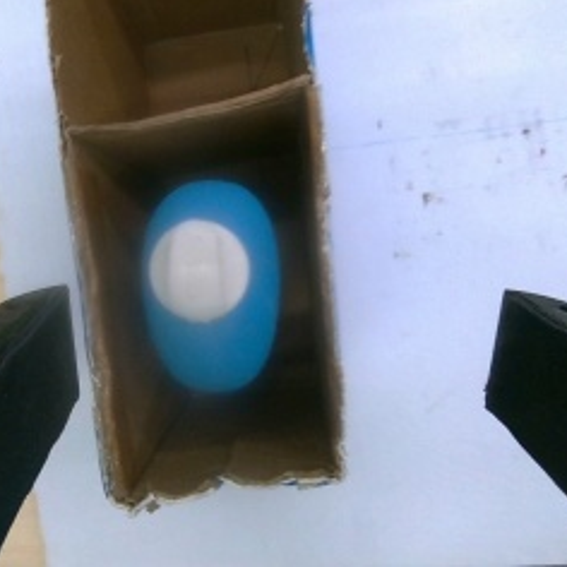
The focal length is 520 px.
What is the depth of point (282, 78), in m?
0.35
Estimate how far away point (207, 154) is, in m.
0.28
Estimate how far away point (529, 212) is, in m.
0.34
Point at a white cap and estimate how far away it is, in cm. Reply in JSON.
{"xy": [198, 258], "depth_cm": 16.9}
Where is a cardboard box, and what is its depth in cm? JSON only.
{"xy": [188, 90], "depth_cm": 35.9}
